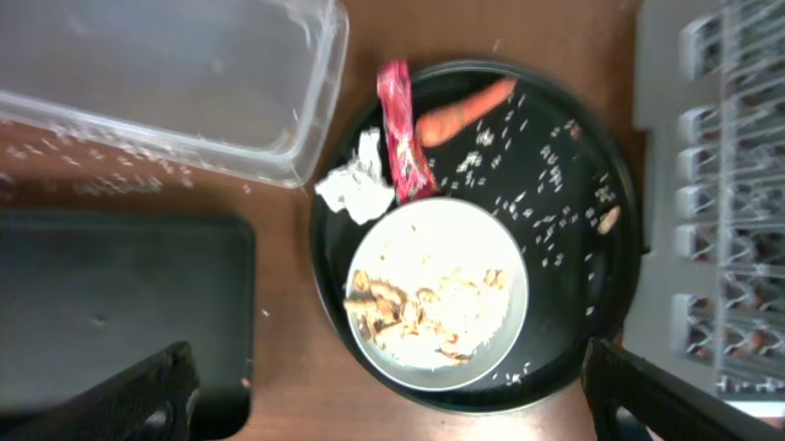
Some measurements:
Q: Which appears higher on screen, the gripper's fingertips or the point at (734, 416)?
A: The gripper's fingertips are higher in the picture.
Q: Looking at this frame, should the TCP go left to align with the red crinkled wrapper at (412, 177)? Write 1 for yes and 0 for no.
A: 0
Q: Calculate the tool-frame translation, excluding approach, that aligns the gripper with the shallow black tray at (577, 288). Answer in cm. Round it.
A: In the end effector's frame, pointing the fingers straight at the shallow black tray at (577, 288) calls for a shift of 21 cm right and 19 cm down.
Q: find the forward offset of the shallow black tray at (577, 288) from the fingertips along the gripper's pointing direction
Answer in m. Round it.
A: Still 0.30 m.
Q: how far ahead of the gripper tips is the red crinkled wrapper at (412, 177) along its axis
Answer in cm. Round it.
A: Something like 30 cm.
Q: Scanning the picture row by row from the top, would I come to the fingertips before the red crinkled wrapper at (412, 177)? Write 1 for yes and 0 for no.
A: 0.
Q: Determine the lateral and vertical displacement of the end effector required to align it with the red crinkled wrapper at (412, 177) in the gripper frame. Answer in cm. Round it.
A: Move the gripper 2 cm right and 6 cm down.
